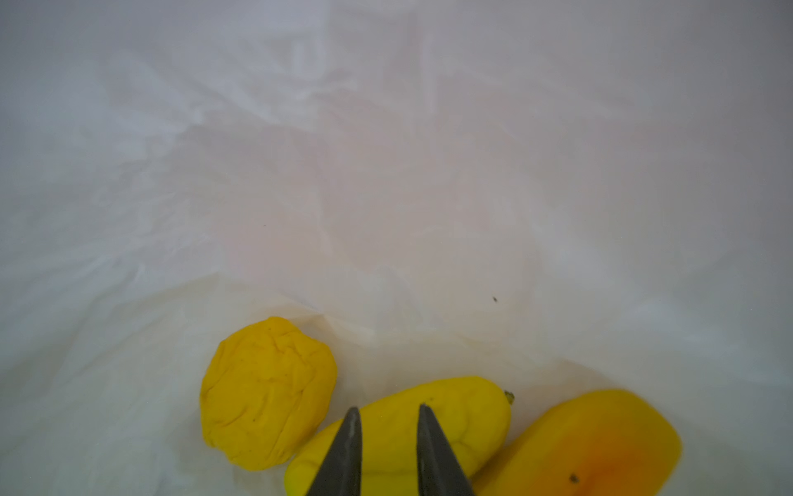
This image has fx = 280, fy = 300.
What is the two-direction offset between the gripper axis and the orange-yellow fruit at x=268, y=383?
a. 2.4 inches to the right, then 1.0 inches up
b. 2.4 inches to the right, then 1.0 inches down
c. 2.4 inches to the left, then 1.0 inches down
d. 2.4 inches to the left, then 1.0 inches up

c.

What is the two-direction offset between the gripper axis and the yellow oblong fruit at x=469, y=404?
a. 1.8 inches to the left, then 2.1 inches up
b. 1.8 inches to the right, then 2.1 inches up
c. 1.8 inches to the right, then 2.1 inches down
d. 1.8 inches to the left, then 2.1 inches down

c.

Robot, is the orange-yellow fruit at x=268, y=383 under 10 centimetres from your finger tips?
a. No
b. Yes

b.

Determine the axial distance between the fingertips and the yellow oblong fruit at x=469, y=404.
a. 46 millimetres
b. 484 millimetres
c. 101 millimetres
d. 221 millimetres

a.

